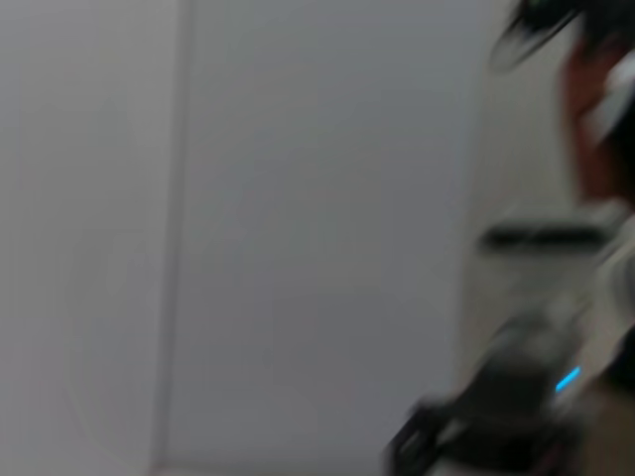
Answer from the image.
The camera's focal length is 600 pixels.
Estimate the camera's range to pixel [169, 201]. About 75.0 centimetres from the camera.
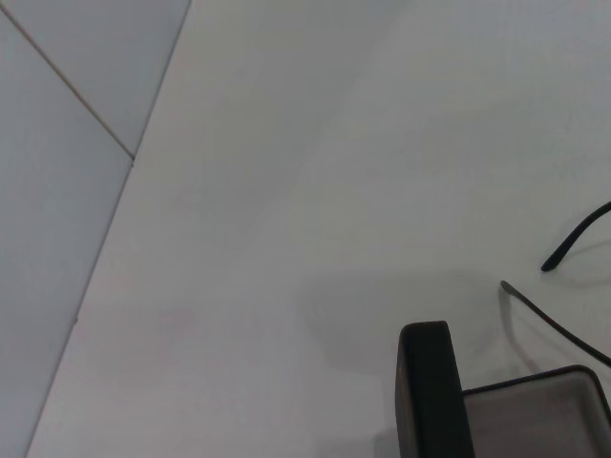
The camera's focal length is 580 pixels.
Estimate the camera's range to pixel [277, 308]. About 33.3 centimetres from the camera.
